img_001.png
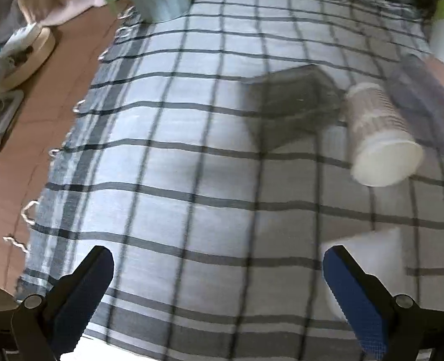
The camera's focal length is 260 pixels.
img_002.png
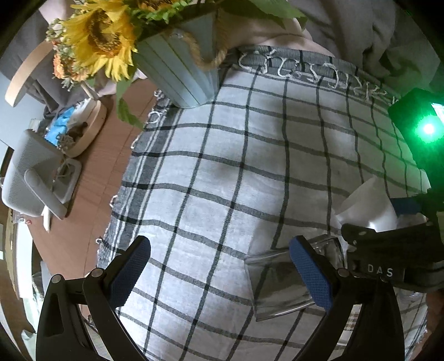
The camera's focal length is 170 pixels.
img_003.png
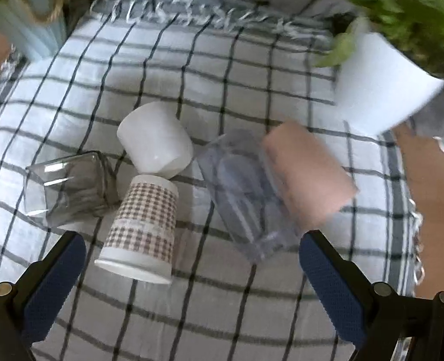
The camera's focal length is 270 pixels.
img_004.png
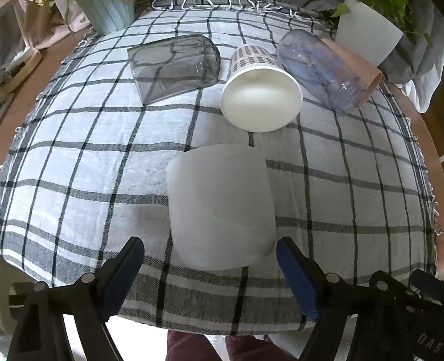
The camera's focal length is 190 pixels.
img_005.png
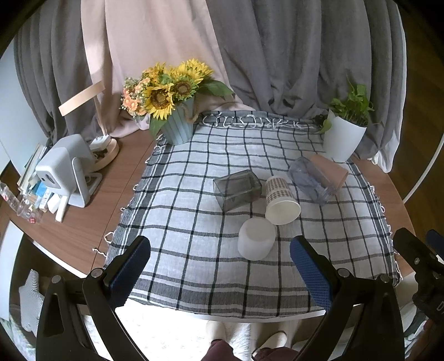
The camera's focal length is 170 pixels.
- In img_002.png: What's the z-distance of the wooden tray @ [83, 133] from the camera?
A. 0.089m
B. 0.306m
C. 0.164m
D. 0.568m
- B.
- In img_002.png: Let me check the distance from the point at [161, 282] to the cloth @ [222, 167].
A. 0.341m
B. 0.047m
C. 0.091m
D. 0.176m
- D.
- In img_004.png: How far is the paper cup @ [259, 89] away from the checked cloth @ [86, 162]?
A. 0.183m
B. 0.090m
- A.
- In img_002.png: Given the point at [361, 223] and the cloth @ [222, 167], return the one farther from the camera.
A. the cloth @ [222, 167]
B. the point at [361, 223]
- A.
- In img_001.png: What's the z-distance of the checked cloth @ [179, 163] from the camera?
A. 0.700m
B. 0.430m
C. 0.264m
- C.
